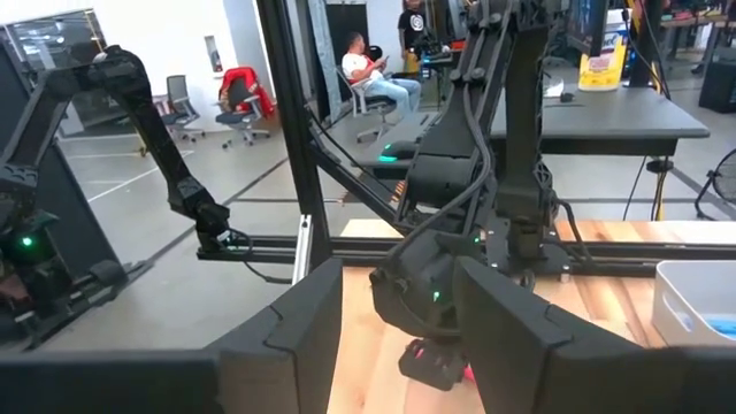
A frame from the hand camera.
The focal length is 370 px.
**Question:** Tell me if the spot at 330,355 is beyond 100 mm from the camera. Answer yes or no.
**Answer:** no

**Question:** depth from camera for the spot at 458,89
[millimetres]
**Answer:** The camera is separated from the spot at 458,89 by 359 mm.

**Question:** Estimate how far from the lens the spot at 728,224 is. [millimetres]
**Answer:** The camera sees the spot at 728,224 at a depth of 659 mm.

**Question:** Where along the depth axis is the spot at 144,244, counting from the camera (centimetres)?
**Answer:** The distance between the lens and the spot at 144,244 is 274.5 cm.

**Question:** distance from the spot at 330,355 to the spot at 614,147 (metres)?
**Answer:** Measured in 3D, the distance from the spot at 330,355 to the spot at 614,147 is 0.905 m.

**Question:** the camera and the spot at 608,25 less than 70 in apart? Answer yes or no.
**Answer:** yes

